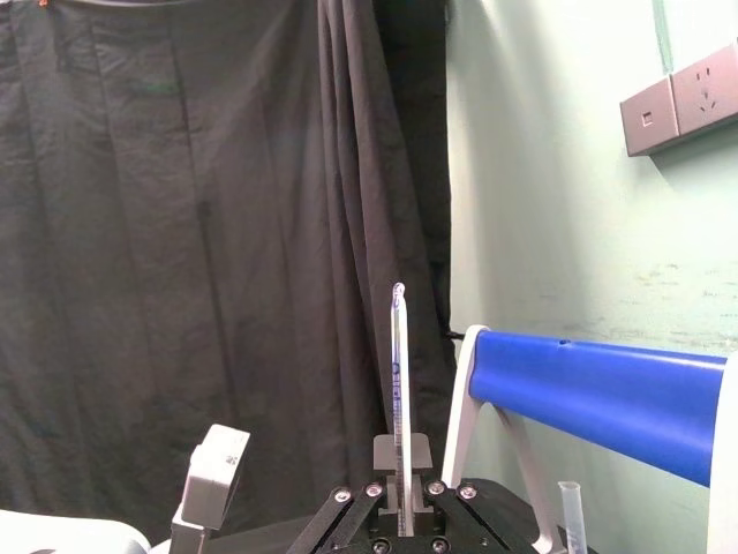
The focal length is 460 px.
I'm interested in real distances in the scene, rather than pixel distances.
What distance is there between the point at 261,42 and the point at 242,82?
0.12 metres

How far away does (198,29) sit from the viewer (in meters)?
1.14

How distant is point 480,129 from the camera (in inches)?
45.46

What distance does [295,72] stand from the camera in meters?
1.16

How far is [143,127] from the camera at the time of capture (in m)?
1.12

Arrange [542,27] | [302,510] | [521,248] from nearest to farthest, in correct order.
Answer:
[542,27], [521,248], [302,510]

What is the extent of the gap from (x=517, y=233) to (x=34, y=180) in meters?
1.19

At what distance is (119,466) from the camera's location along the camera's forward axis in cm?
110.3

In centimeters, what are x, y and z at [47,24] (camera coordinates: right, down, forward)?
(-80.9, -64.5, 112.1)

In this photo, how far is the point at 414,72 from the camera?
1.17 metres

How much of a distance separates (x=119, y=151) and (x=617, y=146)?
110.6 cm

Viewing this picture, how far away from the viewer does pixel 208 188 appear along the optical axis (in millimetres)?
1127

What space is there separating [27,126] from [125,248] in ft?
1.30

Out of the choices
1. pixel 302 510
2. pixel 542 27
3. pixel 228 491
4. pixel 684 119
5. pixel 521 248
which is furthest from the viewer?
pixel 302 510

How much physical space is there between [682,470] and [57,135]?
1.38 meters

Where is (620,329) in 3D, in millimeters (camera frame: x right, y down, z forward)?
(435, 79, 793)

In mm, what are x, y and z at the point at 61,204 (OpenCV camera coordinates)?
(-772, -197, 1113)

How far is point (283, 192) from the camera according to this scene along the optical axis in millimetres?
1140

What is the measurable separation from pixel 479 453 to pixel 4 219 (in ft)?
4.53

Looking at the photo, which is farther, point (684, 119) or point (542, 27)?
point (542, 27)

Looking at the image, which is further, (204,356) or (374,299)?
(204,356)

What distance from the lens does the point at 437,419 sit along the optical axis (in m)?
0.88

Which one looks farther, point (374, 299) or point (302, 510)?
point (302, 510)
